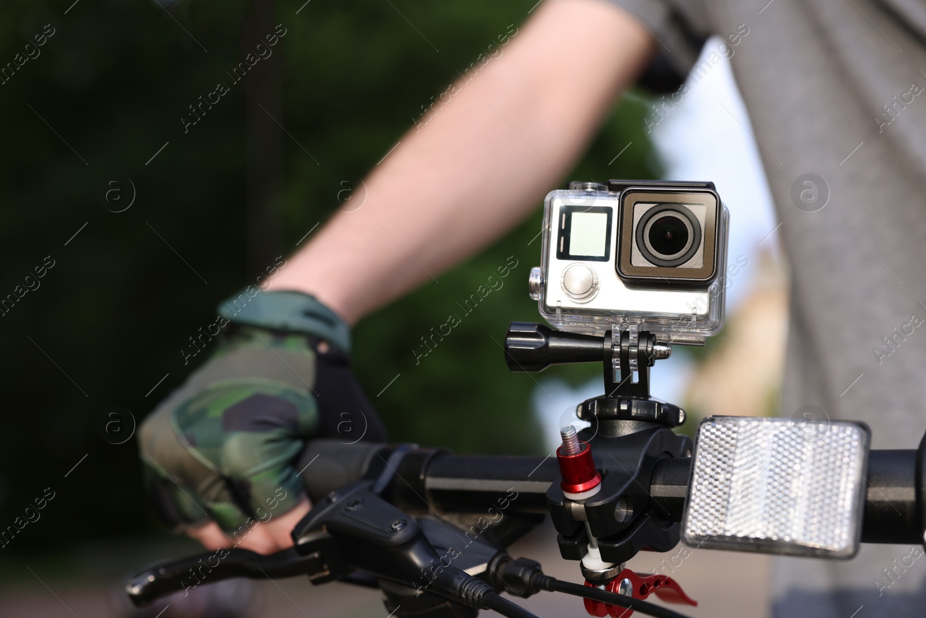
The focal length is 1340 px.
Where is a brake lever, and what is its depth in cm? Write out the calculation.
Position in the image: (223, 570)
Edges: (125, 587), (322, 555)
Size in the image = sqrt((322 - 125)^2 + (587 - 555)^2) = 200 px
Real size: about 8.7 cm
Depth = focal length * real size / size in the image = 1340 * 8.7 / 200 = 58.3 cm
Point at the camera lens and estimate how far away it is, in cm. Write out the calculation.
Position in the image: (668, 234)
Edges: (635, 245), (700, 224)
Size in the image = sqrt((700 - 635)^2 + (245 - 224)^2) = 68 px
Real size: about 2.6 cm
Depth = focal length * real size / size in the image = 1340 * 2.6 / 68 = 51.2 cm
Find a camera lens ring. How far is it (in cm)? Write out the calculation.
Position in the image: (689, 227)
Edges: (636, 244), (700, 224)
Size in the image = sqrt((700 - 636)^2 + (244 - 224)^2) = 67 px
Real size: about 2.5 cm
Depth = focal length * real size / size in the image = 1340 * 2.5 / 67 = 50.0 cm
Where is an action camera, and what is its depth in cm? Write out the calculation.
Position in the image: (634, 259)
Edges: (543, 259), (726, 260)
Size in the image = sqrt((726 - 543)^2 + (260 - 259)^2) = 183 px
Real size: about 7.0 cm
Depth = focal length * real size / size in the image = 1340 * 7.0 / 183 = 51.3 cm
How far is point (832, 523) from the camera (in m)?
0.438
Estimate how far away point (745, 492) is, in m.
0.450
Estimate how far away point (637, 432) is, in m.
0.510
